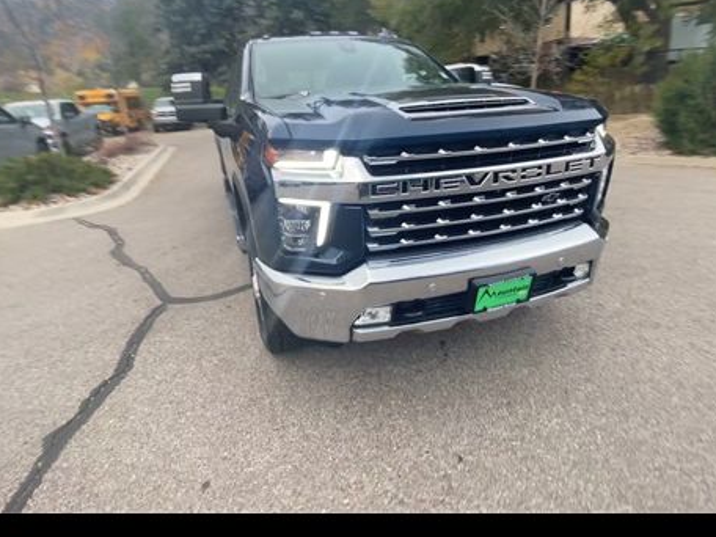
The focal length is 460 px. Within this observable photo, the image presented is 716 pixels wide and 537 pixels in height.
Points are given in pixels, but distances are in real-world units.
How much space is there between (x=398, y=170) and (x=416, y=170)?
93mm

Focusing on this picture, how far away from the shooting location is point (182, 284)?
4164 mm

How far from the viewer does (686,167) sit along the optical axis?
765cm

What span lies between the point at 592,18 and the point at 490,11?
844cm

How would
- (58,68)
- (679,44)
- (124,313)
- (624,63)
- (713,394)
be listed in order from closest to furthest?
(713,394) → (124,313) → (58,68) → (624,63) → (679,44)

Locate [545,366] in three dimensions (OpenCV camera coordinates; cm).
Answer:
(110, 57, 275)

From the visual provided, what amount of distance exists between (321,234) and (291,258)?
0.20 meters

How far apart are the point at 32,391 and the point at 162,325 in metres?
0.87

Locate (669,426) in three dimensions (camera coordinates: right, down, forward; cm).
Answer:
(150, 75, 229)

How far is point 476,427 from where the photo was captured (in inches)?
92.2

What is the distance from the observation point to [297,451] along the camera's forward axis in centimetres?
226

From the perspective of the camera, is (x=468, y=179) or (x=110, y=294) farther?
(x=110, y=294)

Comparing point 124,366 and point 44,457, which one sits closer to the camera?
point 44,457

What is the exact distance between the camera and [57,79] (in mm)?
11846

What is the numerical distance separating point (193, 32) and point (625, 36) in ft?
81.3

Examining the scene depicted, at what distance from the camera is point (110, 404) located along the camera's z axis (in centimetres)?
269

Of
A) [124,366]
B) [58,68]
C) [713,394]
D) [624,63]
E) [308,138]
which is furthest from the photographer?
[624,63]

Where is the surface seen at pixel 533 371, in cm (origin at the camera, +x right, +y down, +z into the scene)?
(101, 59, 271)

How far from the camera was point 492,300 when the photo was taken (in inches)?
86.8

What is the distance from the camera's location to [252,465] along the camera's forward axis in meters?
2.19

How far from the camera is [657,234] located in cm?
473

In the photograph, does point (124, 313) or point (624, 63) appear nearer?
point (124, 313)

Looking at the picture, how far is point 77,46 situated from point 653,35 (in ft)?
62.9
